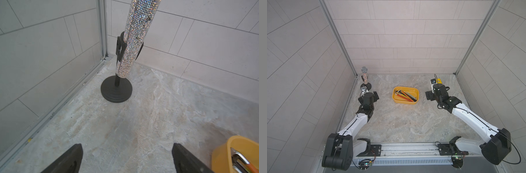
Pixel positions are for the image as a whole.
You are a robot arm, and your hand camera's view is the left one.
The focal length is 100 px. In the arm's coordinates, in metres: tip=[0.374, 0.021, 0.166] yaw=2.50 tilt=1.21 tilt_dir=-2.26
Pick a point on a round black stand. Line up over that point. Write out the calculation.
Round black stand: at (116, 91)
Where the gripper would land: (119, 168)
Gap right in the image ≈ -0.021 m
Gap up in the image ≈ 0.188 m
Image right, in the arm's axes = (cos(yaw), sin(yaw)) = (cos(2.50), sin(2.50)) = (-0.801, 0.598)
Image up, in the arm's axes = (-sin(yaw), cos(yaw)) = (-0.598, -0.801)
Move = gap right × image right + gap up × image up = -0.021 × (-0.801, 0.598) + 0.188 × (-0.598, -0.801) = (-0.096, -0.163) m
Goal = tip + move = (0.374, 0.021) + (-0.096, -0.163) = (0.278, -0.142) m
Length of the move = √((-0.096)² + (-0.163)²) = 0.189 m
Lined up before the move (within 0.02 m)? 0.189 ≥ 0.02, so no
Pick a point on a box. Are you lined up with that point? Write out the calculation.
Box: at (222, 152)
Where the gripper would land: (119, 168)
Gap right in the image ≈ 0.219 m
Gap up in the image ≈ 0.024 m
Image right, in the arm's axes = (cos(yaw), sin(yaw)) = (cos(2.50), sin(2.50)) = (-0.801, 0.598)
Image up, in the arm's axes = (-sin(yaw), cos(yaw)) = (-0.598, -0.801)
Move = gap right × image right + gap up × image up = 0.219 × (-0.801, 0.598) + 0.024 × (-0.598, -0.801) = (-0.190, 0.112) m
Goal = tip + move = (0.374, 0.021) + (-0.190, 0.112) = (0.184, 0.133) m
Length of the move = √((-0.190)² + 0.112²) = 0.221 m
Lined up (within 0.02 m)? 0.221 ≥ 0.02, so no
